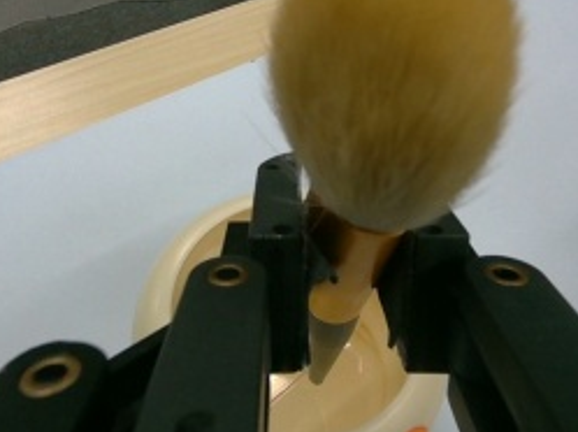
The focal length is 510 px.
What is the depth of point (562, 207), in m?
0.320
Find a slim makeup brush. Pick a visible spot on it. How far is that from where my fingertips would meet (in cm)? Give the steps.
Where the fingertips would meet: pixel (337, 193), depth ≈ 11.4 cm
Slim makeup brush: pixel (391, 56), depth ≈ 5.7 cm
Forward = object depth - fingertip depth = 5.7 - 11.4 = -5.7 cm
Right of the fingertips ≈ 0.1 cm
Down from the fingertips ≈ -1.9 cm
Total distance = sqrt(forward^2 + right^2 + down^2) = sqrt((-5.7)^2 + 0.1^2 + (-1.9)^2) = 6.0 cm
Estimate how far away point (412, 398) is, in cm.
14.4
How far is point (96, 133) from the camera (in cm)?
32.7
